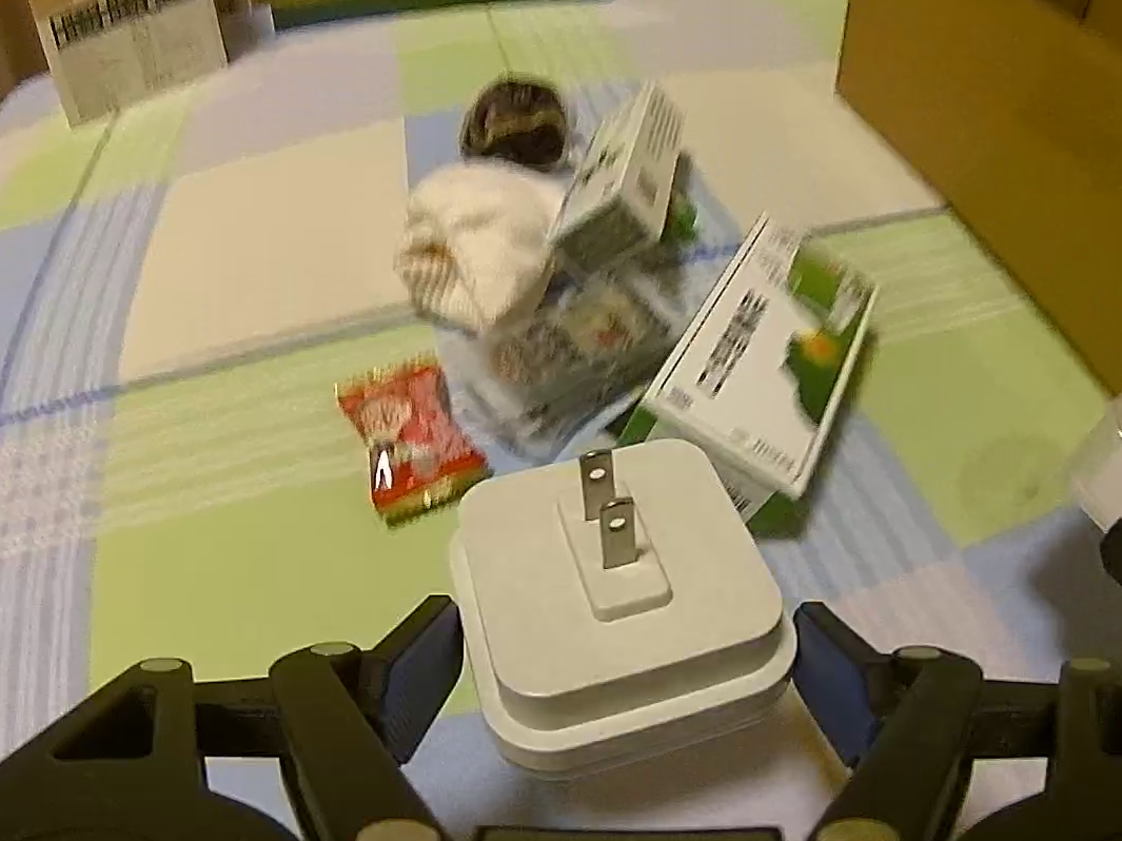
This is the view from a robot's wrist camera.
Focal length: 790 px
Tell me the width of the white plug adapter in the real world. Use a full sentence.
In reality, the white plug adapter is 0.054 metres wide.

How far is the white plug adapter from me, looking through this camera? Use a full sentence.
In this image, the depth of the white plug adapter is roughly 0.129 metres.

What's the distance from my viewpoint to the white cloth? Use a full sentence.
The estimated depth of the white cloth from the camera is 0.285 metres.

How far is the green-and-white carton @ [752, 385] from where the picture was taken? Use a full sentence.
The green-and-white carton @ [752, 385] is at a depth of 0.244 metres.

